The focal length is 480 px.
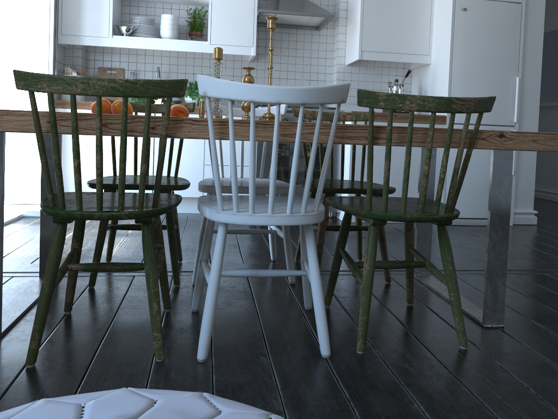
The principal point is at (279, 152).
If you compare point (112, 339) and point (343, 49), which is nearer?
point (112, 339)

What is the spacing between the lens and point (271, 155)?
382 centimetres

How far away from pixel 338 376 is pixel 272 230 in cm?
105

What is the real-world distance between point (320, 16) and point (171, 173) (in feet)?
5.81

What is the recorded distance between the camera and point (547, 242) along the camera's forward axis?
3.33m

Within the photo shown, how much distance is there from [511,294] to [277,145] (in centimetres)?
147

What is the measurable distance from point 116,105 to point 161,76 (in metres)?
2.46

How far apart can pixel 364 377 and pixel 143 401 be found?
0.95 metres

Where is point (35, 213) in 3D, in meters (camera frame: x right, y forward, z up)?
(-1.80, 3.56, -0.45)

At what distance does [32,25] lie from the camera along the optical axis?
1241 cm

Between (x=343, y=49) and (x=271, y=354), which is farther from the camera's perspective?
(x=343, y=49)

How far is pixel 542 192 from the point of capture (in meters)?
5.95

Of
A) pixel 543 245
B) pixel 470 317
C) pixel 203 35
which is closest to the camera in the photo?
pixel 470 317

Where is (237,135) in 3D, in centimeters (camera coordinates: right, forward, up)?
(-13, 145, 5)

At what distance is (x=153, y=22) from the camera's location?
4.10 m

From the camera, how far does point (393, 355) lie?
4.94 ft

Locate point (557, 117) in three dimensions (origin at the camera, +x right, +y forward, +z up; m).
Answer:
(3.34, 5.74, 0.41)

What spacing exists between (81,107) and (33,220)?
35.9 inches

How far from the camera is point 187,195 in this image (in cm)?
388

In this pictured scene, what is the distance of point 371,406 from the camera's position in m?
1.21

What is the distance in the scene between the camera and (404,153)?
379 centimetres

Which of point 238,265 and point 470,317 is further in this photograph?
point 238,265

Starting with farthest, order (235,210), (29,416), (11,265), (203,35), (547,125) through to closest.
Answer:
(547,125) > (203,35) > (11,265) > (235,210) > (29,416)
